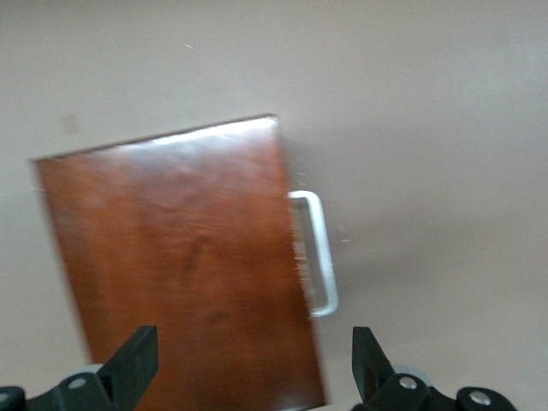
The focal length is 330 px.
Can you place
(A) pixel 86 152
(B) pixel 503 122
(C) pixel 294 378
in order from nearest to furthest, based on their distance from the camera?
(A) pixel 86 152 → (C) pixel 294 378 → (B) pixel 503 122

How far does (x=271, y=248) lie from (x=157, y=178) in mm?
143

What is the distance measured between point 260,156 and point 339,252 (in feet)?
0.976

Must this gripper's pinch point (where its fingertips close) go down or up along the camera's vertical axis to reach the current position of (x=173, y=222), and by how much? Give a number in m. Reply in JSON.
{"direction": "up", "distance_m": 0.048}

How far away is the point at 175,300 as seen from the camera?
0.367m

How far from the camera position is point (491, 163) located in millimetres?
576

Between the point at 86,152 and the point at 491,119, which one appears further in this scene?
the point at 491,119

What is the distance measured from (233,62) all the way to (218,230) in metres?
0.317

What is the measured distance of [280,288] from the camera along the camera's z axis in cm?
36.9

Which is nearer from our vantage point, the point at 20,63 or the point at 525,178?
the point at 20,63

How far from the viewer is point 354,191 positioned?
572mm

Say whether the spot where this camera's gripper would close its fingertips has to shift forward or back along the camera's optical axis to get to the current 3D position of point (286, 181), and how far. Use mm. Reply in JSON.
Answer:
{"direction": "forward", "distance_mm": 192}

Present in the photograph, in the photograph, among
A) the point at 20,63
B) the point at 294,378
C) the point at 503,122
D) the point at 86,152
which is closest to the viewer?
the point at 86,152

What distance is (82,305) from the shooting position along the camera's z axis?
364mm

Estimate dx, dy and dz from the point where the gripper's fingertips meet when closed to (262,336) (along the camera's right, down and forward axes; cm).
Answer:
(-0.6, 8.2, 21.1)

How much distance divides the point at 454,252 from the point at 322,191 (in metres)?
0.266

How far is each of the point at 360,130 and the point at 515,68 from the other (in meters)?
0.282

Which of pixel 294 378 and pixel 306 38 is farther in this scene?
pixel 306 38

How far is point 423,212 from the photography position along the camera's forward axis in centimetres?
58.3

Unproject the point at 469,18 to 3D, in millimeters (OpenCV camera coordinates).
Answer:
(319, -315, 544)

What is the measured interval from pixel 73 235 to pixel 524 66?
28.42 inches

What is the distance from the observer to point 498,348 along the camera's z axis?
0.622m

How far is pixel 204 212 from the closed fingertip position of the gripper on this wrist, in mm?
211

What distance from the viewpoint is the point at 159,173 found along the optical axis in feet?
1.142

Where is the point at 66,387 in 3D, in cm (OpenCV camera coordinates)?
(-6.6, 5.6, 10.4)

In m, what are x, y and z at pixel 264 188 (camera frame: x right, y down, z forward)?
(-0.013, -0.022, 0.354)

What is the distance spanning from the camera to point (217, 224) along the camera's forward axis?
357 millimetres
